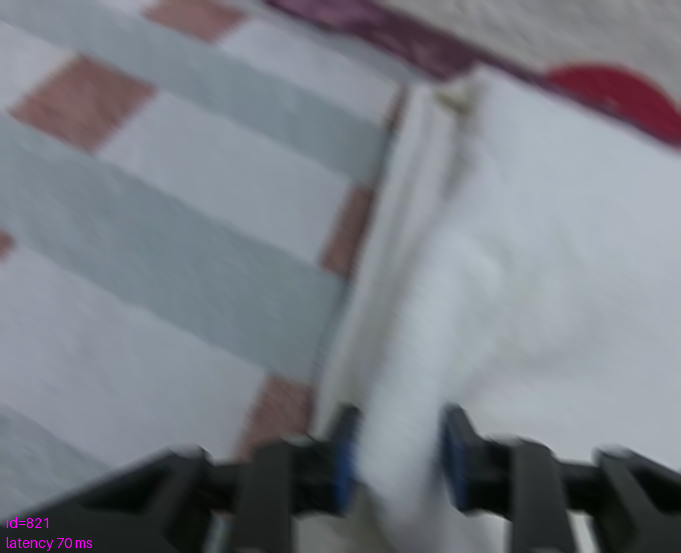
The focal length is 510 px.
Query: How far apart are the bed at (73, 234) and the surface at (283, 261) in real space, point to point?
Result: Approximately 10.5 centimetres.
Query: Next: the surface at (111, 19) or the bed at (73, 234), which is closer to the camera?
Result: The bed at (73, 234).
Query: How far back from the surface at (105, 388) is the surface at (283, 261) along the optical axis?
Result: Approximately 6.7 centimetres.
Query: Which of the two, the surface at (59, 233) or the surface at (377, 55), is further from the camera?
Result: The surface at (377, 55).
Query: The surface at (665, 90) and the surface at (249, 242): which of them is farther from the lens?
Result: The surface at (665, 90).
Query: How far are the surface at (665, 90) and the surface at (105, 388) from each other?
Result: Approximately 46.6 centimetres.
